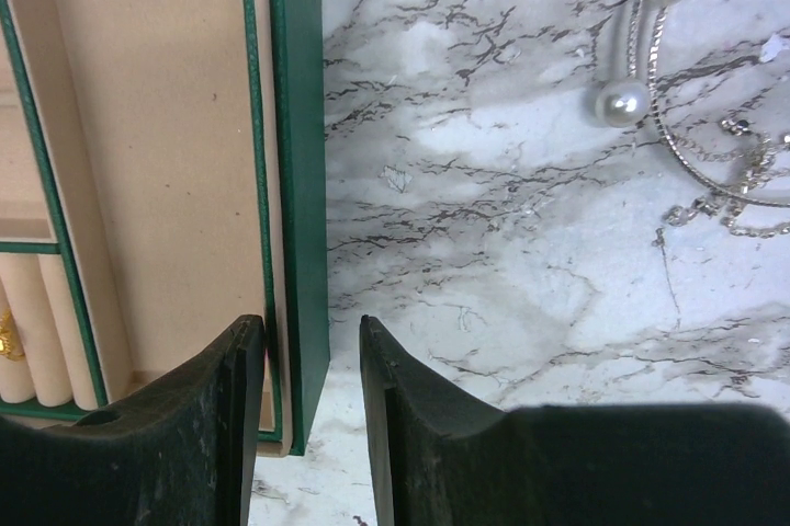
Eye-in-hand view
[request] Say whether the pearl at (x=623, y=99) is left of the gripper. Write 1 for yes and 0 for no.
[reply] 0
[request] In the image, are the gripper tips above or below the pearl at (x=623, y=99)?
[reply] below
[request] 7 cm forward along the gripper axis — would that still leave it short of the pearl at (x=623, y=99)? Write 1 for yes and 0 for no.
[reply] 0
